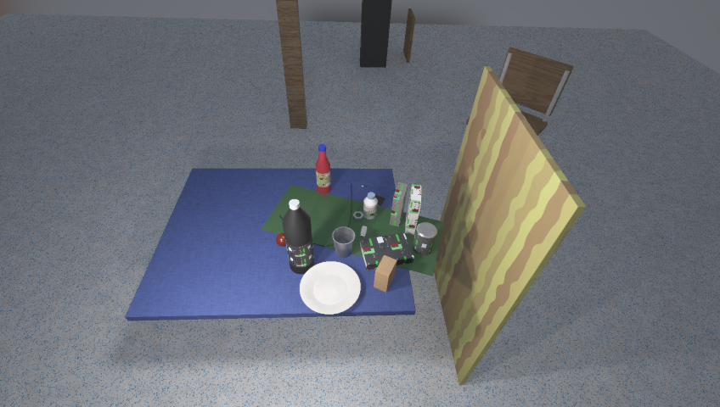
A straight line from the box @ [398, 203] to the surface at [383, 290] would be 33 cm long.
Along the camera's viewing axis, the can @ [424, 238] is 126 cm out.
Going straight from the bottle @ [298, 238] to the can @ [424, 238] covers 44 cm.
Along the camera's viewing axis, the bottle @ [298, 238] is 112 cm out.
Seen from the camera, the box @ [398, 203] lies at a depth of 134 cm.
The camera is separated from the surface at [124, 400] by 157 cm.
The depth of the surface at [386, 269] is 117 cm.
